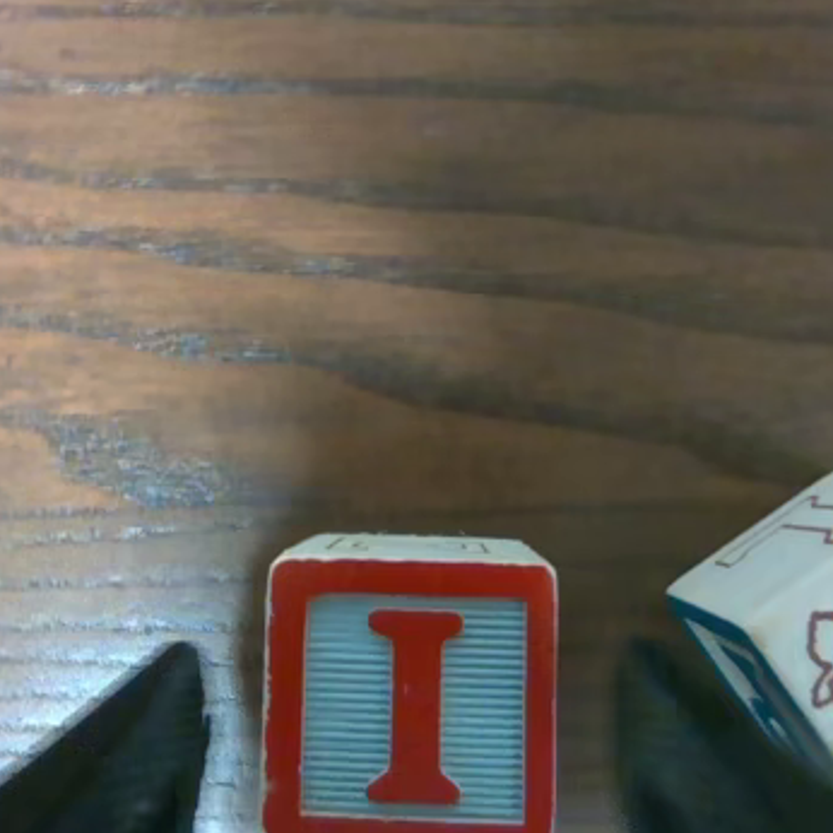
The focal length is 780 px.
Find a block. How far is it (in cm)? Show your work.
Position in the image: (410, 675)
Edges: (266, 693), (554, 693)
Apparent span = 554 - 266 = 288 px
Actual span ≈ 3.1 cm
Distance from the camera = focal length · actual span / apparent span = 780 · 3.1 / 288 = 8.4 cm
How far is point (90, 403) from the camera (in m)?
0.11
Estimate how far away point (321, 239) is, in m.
0.12
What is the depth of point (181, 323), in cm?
11.4
